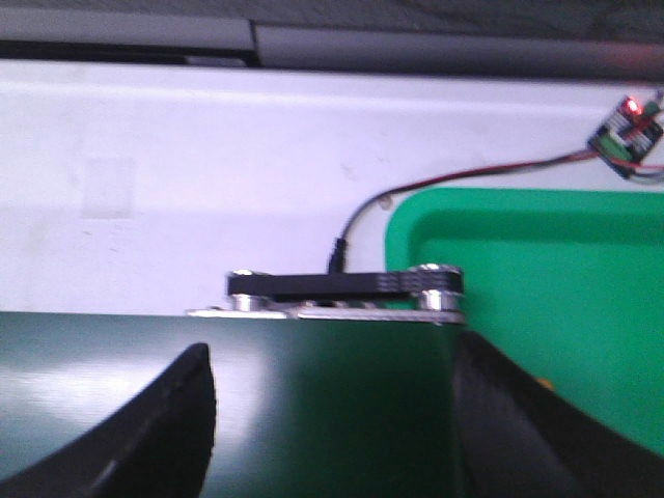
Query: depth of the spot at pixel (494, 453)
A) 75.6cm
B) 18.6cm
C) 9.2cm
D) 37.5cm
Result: C
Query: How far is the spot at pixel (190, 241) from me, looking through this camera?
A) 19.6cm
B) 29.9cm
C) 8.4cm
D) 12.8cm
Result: B
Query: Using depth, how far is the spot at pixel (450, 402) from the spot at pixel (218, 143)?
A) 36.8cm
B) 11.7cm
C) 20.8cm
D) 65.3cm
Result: C
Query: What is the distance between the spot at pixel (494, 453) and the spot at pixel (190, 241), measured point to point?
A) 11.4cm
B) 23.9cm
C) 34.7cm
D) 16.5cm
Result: B
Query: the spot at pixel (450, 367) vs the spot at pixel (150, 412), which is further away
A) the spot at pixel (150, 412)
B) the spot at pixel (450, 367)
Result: B
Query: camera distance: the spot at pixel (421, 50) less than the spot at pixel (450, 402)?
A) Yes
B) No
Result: B
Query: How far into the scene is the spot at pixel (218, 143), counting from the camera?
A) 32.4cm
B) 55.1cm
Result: A
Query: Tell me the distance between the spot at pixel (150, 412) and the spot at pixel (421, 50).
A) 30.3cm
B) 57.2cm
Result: A
